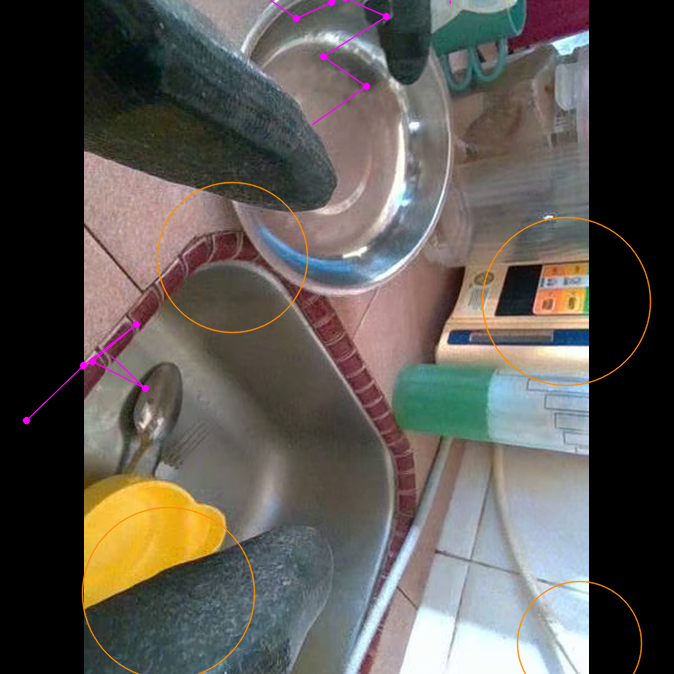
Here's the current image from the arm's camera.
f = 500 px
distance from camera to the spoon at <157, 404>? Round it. Approximately 41 cm.
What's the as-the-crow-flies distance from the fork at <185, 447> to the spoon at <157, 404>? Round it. Just about 5 cm.
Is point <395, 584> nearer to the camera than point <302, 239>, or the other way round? That would be point <302, 239>.
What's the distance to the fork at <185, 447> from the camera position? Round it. Estimated at 45 cm.
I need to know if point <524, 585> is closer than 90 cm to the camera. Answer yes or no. Yes
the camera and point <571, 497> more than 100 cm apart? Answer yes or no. No
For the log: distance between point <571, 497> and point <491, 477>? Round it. It comes to 8 cm.
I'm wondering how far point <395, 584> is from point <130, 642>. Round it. Best guess: 40 cm.
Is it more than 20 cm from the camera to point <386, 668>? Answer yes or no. Yes
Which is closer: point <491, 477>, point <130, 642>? point <130, 642>
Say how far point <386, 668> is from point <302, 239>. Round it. Somewhere around 37 cm.
